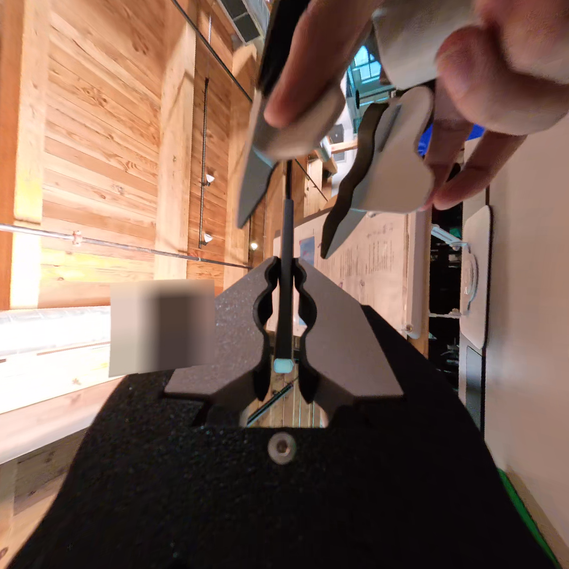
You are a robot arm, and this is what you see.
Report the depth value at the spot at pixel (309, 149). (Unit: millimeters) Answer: about 98mm
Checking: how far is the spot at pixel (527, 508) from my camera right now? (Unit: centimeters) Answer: about 24.5cm
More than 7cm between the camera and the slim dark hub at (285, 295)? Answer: yes
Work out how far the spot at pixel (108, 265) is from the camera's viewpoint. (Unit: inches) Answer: about 93.3in
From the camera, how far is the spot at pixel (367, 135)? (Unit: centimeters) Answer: about 14.0cm
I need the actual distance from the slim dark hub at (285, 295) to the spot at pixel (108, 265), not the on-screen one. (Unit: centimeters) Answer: about 284.7cm
